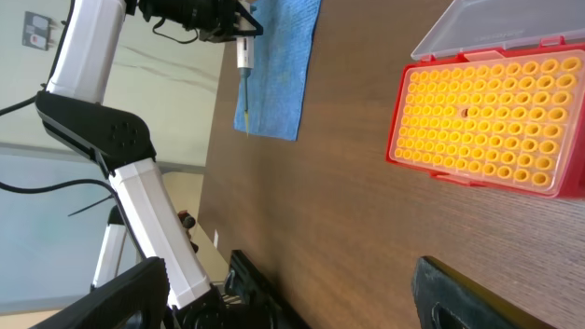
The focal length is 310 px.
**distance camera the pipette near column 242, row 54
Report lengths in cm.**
59.8 centimeters.

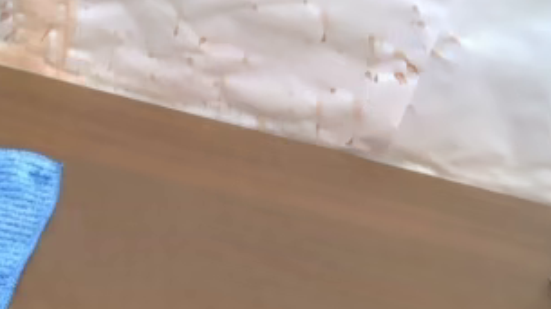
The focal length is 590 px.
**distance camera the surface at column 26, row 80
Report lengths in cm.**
56.7 centimeters.

